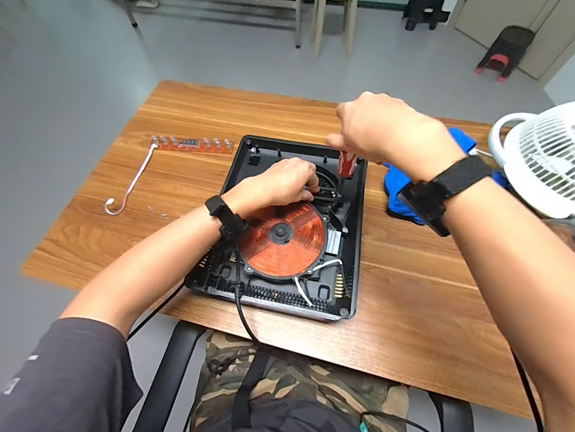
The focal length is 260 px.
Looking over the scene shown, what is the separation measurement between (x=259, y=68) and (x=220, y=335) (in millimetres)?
2249

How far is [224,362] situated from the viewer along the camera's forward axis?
1.850 feet

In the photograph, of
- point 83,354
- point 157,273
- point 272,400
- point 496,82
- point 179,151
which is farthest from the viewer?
point 496,82

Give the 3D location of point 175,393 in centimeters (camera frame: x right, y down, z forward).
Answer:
(-20.8, 32.6, 48.6)

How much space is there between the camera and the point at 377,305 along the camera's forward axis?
17.79 inches

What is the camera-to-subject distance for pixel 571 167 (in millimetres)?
454

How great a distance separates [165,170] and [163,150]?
6.0cm

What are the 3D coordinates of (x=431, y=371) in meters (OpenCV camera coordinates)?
(0.219, 0.237, 0.402)

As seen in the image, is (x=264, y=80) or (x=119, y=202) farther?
(x=264, y=80)

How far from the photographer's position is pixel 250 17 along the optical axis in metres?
2.08

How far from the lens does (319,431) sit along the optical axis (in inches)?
17.78

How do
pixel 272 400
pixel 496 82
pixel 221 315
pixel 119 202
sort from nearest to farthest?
pixel 221 315, pixel 272 400, pixel 119 202, pixel 496 82

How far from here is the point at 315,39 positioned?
1.95 meters

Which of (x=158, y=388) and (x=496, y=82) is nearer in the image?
(x=158, y=388)

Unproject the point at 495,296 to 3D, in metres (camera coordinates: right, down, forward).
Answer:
(0.174, 0.067, 0.221)

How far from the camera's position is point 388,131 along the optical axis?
0.858ft

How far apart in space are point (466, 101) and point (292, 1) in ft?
5.16

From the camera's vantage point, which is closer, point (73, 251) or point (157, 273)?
point (157, 273)

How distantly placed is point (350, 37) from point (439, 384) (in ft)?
7.25

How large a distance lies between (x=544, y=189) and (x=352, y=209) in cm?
35.1

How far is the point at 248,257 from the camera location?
448mm

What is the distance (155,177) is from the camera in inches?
23.69

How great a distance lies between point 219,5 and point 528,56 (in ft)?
7.65
